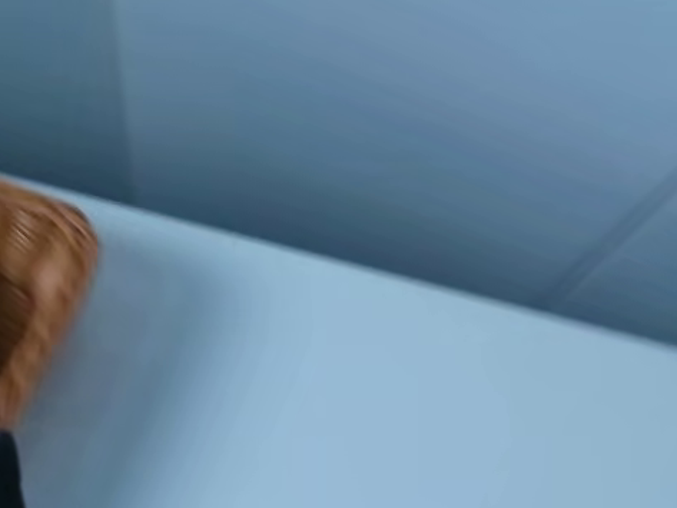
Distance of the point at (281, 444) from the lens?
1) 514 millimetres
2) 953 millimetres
1
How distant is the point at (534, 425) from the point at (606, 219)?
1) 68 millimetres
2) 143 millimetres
2
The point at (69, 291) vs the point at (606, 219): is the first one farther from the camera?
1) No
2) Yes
1
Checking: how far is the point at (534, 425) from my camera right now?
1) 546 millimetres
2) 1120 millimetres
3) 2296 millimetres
1
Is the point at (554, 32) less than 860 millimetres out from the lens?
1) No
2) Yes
2
